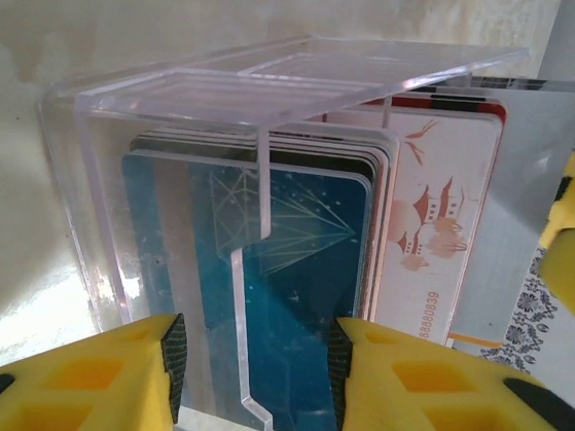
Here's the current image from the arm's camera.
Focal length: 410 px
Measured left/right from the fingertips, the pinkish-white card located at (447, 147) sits 0.04m to the right.
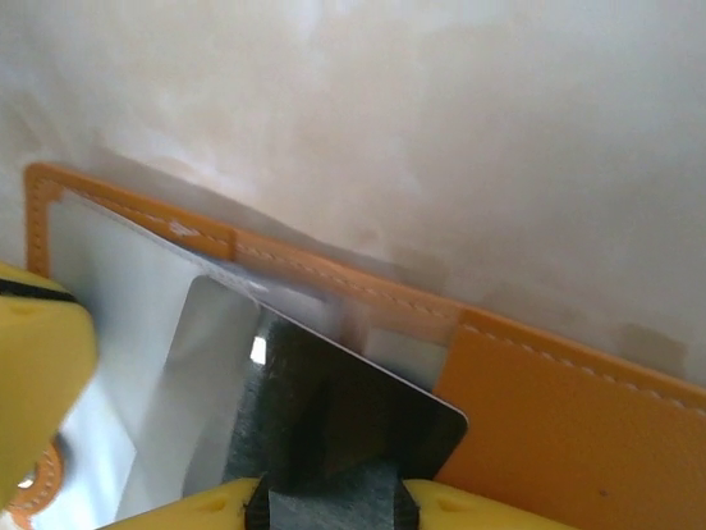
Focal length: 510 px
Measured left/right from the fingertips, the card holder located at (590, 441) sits 0.04m to the right.
